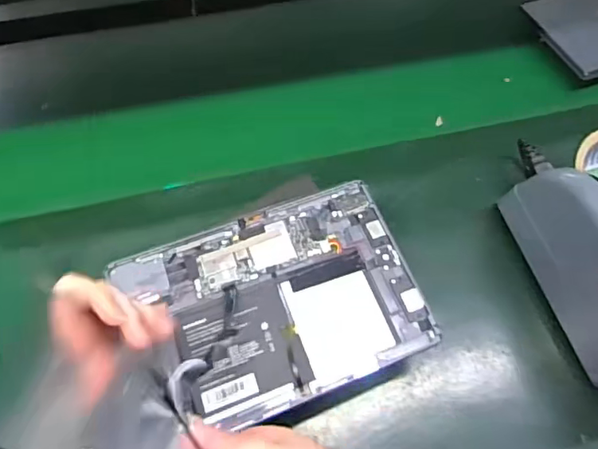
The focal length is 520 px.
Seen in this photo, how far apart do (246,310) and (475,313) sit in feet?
0.796

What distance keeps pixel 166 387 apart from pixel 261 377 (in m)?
0.103

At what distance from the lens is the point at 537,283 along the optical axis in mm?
548

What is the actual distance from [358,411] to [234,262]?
17.5 centimetres

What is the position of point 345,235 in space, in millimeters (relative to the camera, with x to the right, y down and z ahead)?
(44, 7, 504)

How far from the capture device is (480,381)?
520mm

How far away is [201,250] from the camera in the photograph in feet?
1.611

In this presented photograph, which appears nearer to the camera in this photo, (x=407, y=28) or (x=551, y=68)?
(x=551, y=68)

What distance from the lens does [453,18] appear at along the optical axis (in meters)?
0.753

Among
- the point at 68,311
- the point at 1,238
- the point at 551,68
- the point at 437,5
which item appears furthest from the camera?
the point at 437,5

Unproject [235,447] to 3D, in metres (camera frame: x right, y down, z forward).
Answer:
(-0.039, 0.134, 0.350)

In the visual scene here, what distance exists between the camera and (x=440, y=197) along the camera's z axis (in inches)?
24.10

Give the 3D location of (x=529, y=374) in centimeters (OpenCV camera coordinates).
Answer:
(21.9, 13.7, 52.6)

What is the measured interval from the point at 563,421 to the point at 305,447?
11.29 inches

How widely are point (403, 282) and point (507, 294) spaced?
0.139 meters

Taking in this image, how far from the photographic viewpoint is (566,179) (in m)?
0.491

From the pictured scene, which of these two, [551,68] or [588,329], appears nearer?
[588,329]

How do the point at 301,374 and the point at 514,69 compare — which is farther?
the point at 514,69

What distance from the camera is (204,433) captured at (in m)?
0.351

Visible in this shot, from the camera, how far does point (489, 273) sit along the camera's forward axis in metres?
0.570

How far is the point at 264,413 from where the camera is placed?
43.6 centimetres

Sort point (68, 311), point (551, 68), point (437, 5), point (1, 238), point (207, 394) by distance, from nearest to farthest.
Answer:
1. point (68, 311)
2. point (207, 394)
3. point (1, 238)
4. point (551, 68)
5. point (437, 5)

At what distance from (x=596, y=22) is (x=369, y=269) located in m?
0.610
